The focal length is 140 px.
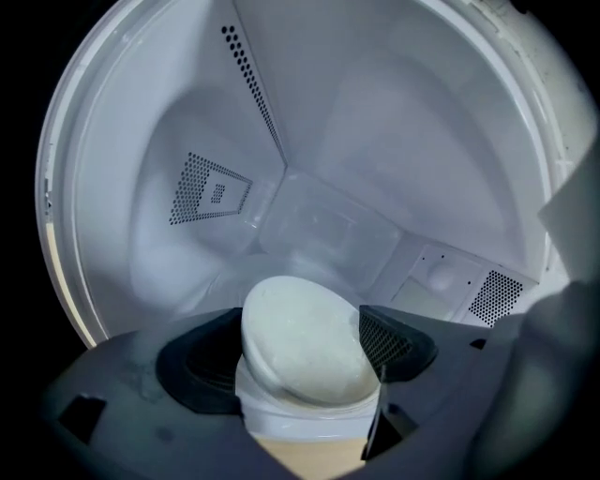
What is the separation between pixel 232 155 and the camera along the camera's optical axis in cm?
11.8

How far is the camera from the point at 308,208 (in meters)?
0.285

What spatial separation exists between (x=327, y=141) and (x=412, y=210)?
0.551ft

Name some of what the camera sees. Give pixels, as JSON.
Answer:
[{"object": "white bowl", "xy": [305, 342]}]

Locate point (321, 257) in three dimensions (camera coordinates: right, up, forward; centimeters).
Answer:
(4.1, -4.1, 30.7)

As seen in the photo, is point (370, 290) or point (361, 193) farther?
point (370, 290)

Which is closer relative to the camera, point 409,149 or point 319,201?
point 409,149

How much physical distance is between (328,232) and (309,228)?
1.62 inches

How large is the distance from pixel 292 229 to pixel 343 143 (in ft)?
0.626

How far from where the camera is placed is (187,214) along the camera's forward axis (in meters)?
0.106

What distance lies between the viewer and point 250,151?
0.137 m

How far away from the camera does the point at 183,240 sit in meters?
0.111

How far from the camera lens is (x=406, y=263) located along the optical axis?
0.247 m

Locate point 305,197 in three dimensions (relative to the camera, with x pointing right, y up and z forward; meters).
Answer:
(0.005, 0.084, 0.280)

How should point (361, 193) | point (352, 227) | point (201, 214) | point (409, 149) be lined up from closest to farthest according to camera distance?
1. point (409, 149)
2. point (201, 214)
3. point (361, 193)
4. point (352, 227)

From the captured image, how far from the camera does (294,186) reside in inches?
10.78

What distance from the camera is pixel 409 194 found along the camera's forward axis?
0.524 ft

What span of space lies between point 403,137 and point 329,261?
26.0cm
